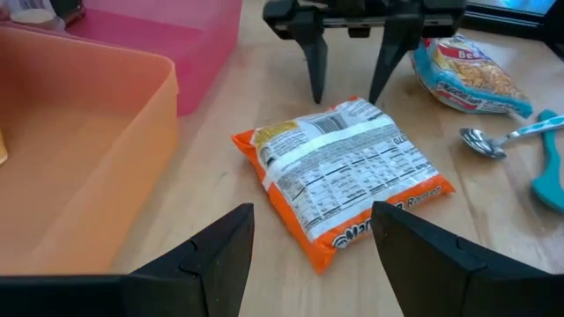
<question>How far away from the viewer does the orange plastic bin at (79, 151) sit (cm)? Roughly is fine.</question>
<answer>From the viewpoint of this photo, the orange plastic bin at (79, 151) is 22 cm away.</answer>
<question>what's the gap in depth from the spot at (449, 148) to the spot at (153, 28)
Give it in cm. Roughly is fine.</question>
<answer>The distance from the camera to the spot at (153, 28) minus the distance to the spot at (449, 148) comes out to 8 cm.</answer>
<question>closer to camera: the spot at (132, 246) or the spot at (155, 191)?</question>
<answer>Between the spot at (132, 246) and the spot at (155, 191), the lens is nearest to the spot at (132, 246).</answer>
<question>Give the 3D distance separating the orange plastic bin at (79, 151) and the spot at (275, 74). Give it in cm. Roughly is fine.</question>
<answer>The orange plastic bin at (79, 151) and the spot at (275, 74) sit about 20 cm from each other.</answer>
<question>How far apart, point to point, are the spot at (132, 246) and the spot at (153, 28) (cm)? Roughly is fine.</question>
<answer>distance from the spot at (132, 246) to the spot at (153, 28) is roughly 29 cm</answer>
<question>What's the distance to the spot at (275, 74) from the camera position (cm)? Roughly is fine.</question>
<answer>The camera is separated from the spot at (275, 74) by 32 cm.</answer>
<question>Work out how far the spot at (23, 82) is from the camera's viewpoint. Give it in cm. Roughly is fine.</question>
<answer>The camera depth at the spot at (23, 82) is 23 cm.</answer>
